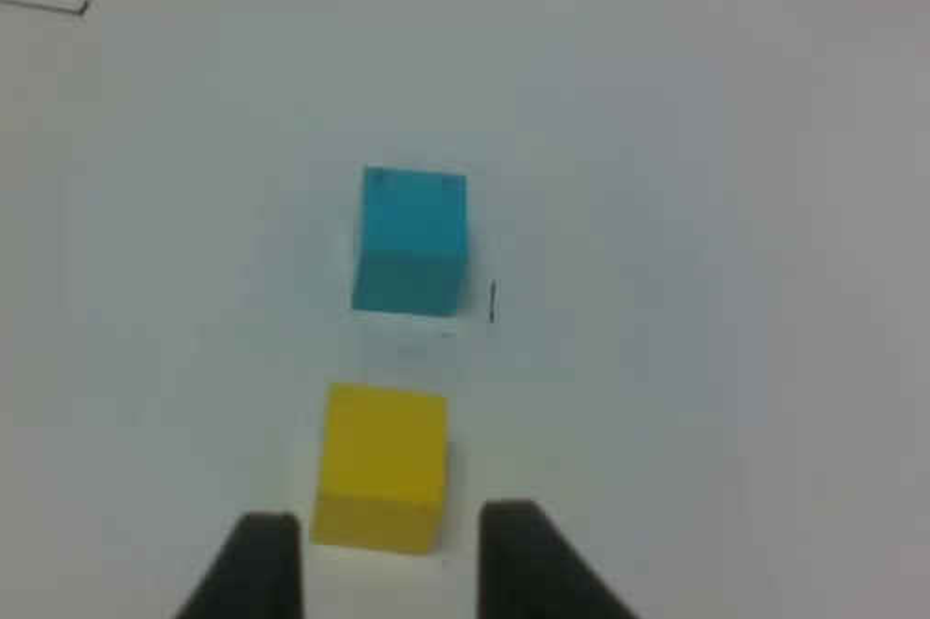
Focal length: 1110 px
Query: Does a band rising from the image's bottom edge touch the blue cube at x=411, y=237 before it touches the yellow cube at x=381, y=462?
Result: No
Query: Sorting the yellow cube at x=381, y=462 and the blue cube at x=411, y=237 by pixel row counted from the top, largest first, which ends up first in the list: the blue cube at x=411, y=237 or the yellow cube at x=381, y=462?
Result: The yellow cube
